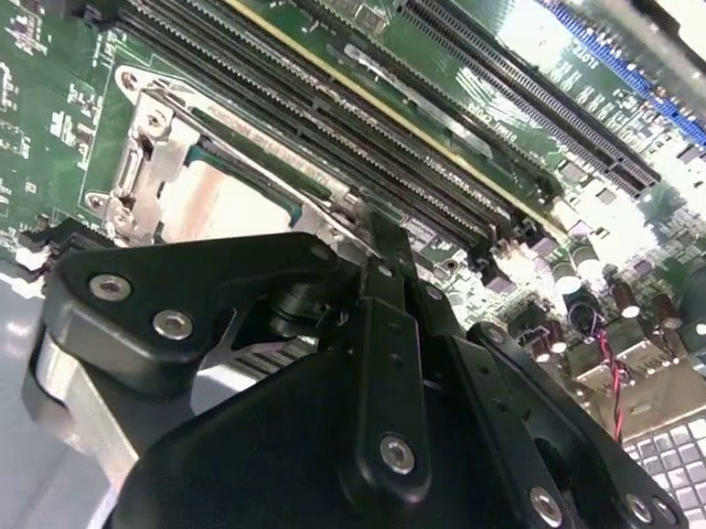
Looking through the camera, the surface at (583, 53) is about 11.7 cm away.
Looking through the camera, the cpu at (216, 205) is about 15.6 cm away.
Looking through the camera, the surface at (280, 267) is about 9.9 cm away.
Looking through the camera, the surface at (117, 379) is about 6.8 cm away.
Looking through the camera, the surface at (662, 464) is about 14.7 cm away.
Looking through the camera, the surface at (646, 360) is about 16.2 cm away.
